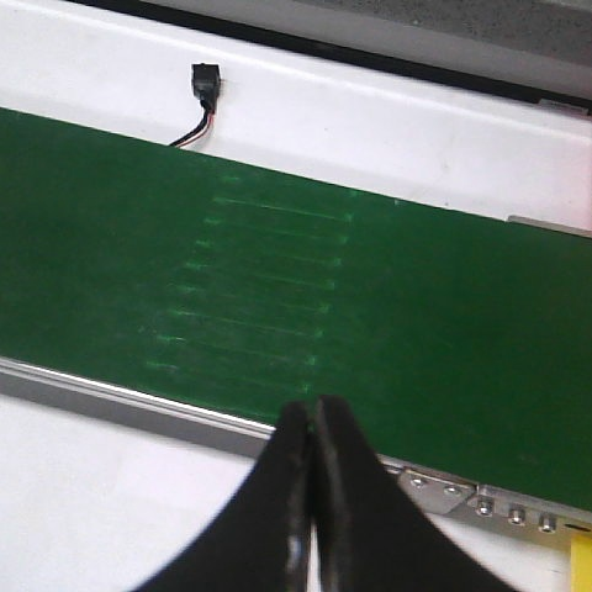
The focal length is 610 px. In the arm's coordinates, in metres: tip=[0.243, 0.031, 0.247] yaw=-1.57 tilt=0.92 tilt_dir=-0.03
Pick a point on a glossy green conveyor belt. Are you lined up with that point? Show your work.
Glossy green conveyor belt: at (211, 283)
Spot straight below the gripper: (315, 567)
Offset right in the picture: about -0.053 m
Offset up in the picture: about 0.136 m
Picture right, in the arm's axes = (cos(yaw), sin(yaw)) = (cos(-1.57), sin(-1.57)) = (0.001, -1.000)
Picture up, in the arm's axes = (-sin(yaw), cos(yaw)) = (1.000, 0.001)
Move = offset right * picture right + offset up * picture up = -0.053 * (0.001, -1.000) + 0.136 * (1.000, 0.001) = (0.136, 0.053) m
Target = tip + move = (0.243, 0.031) + (0.136, 0.053) = (0.379, 0.084) m
Length of the move = sqrt(0.136^2 + 0.053^2) = 0.146 m
Lined up (within 0.02 m)? 0.146 >= 0.02, so no
